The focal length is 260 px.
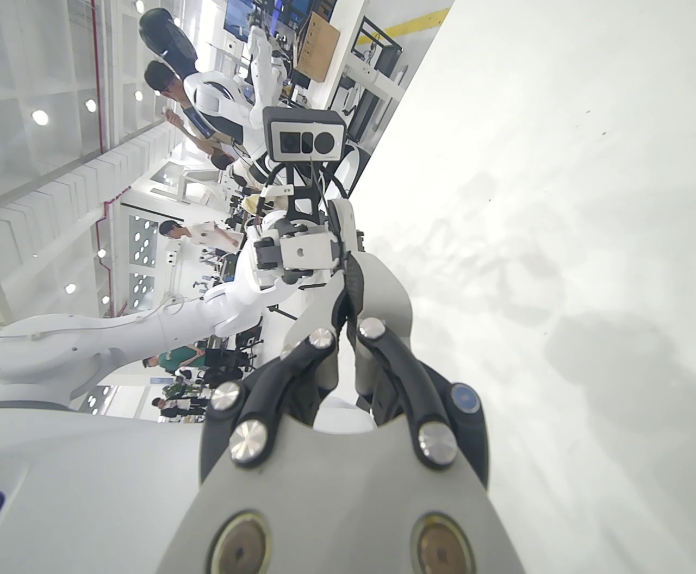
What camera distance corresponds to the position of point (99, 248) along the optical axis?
15.487ft

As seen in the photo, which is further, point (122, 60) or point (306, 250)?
point (122, 60)

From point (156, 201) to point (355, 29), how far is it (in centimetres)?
550.5

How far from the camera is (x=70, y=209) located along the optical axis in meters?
3.673

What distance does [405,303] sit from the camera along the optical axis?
0.327ft

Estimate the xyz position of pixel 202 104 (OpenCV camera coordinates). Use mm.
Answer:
(-805, -927, 1319)

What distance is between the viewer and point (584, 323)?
17.2 cm

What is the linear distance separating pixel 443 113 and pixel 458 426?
0.419 metres

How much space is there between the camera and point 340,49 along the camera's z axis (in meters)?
1.228

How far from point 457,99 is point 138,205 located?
6388mm

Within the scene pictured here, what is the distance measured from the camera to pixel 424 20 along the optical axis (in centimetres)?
168.9

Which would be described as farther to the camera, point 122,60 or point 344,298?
point 122,60

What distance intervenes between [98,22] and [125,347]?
5739 mm

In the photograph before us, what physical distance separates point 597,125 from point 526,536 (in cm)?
31.0

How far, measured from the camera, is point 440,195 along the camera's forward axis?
0.323m

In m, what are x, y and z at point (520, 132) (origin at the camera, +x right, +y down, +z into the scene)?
(0.172, -0.144, 0.246)

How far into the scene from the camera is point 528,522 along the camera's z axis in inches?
6.70

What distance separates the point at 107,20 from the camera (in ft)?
11.271

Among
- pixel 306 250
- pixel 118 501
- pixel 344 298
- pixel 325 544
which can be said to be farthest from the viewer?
pixel 118 501

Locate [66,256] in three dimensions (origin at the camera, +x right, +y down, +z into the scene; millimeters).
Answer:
(-4744, -308, 4009)

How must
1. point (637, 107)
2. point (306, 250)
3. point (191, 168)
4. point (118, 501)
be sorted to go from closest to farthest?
point (306, 250), point (637, 107), point (118, 501), point (191, 168)

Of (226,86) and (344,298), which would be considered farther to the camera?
(226,86)

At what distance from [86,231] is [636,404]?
641.8cm
